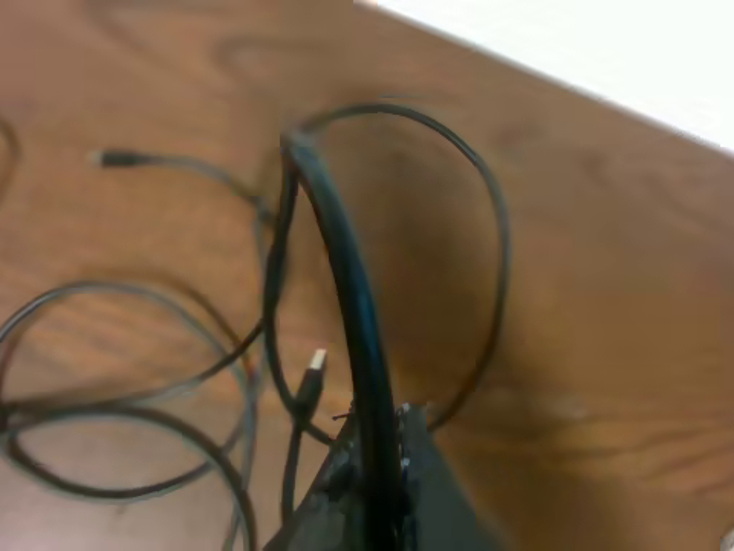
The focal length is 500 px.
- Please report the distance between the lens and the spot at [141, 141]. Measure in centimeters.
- 34 centimeters
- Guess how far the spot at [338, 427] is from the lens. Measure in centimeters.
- 32 centimeters
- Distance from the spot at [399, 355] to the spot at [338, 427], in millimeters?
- 65 millimeters
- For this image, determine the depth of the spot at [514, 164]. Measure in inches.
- 17 inches
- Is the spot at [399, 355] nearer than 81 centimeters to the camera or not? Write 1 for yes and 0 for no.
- 1
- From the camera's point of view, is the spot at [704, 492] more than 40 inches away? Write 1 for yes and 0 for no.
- 0
